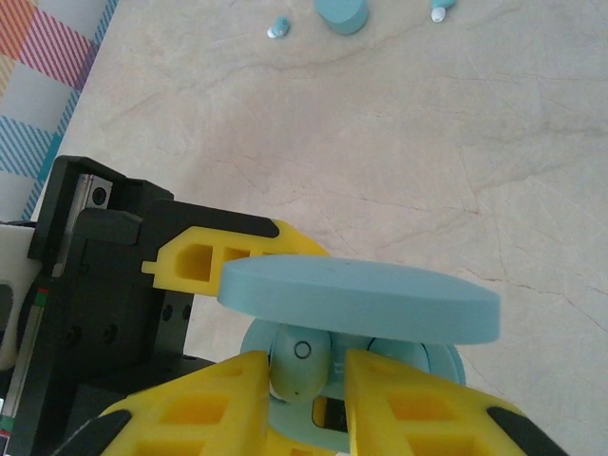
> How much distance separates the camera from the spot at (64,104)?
It's 0.647m away.
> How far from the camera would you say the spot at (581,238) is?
Looks like 0.264m.
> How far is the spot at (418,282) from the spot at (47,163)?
My estimate is 0.767m.
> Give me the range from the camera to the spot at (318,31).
Maybe 0.400m.
